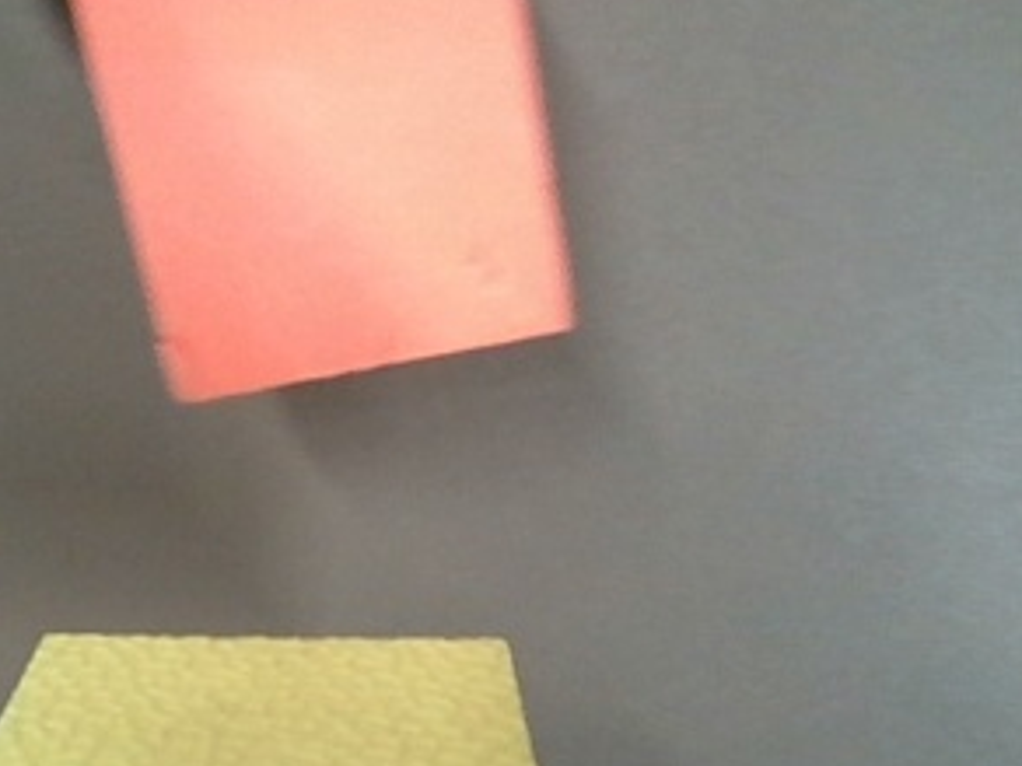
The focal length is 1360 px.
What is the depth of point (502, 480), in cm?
26.1
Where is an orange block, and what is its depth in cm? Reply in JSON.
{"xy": [313, 85], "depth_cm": 18.6}
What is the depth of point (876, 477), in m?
0.252
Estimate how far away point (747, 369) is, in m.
0.249
